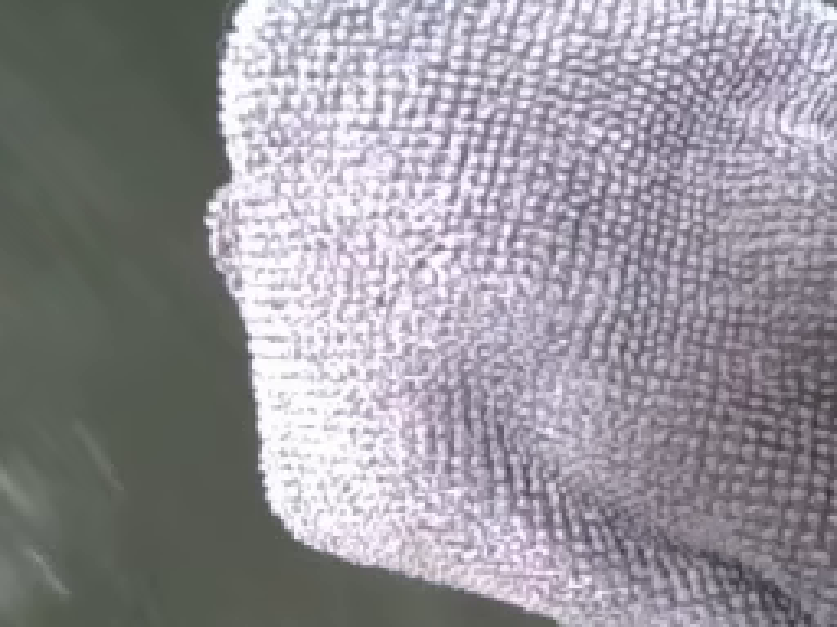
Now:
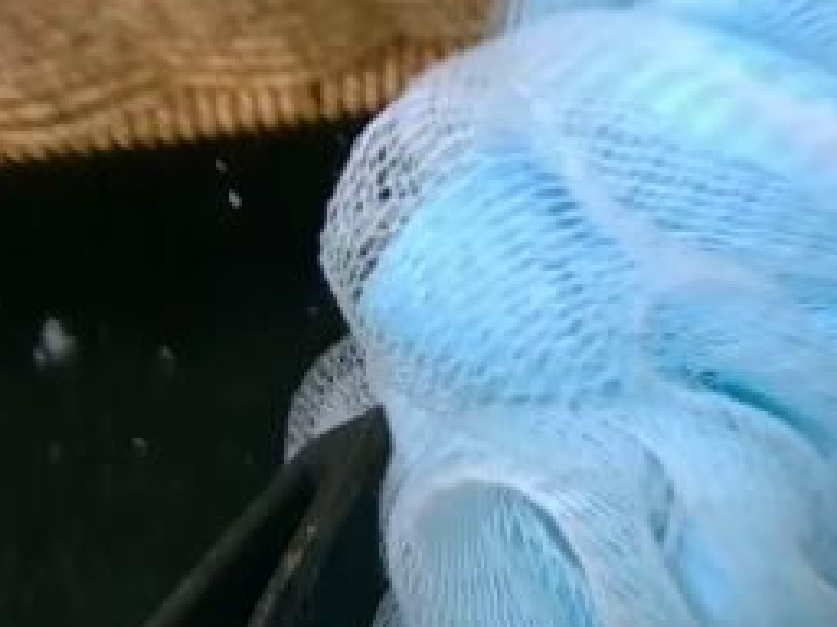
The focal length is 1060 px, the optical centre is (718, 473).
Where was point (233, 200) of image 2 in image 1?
out of view
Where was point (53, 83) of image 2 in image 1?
out of view
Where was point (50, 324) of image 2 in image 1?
out of view
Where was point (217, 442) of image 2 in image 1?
out of view
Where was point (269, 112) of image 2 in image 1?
out of view
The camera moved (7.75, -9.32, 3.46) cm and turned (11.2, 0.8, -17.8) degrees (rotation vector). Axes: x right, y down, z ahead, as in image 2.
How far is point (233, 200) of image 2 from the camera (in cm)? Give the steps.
In image 1: out of view, so can't triangulate
Estimated depth: about 15.1 cm
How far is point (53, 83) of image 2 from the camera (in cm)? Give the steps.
In image 1: out of view, so can't triangulate
Estimated depth: about 12.5 cm
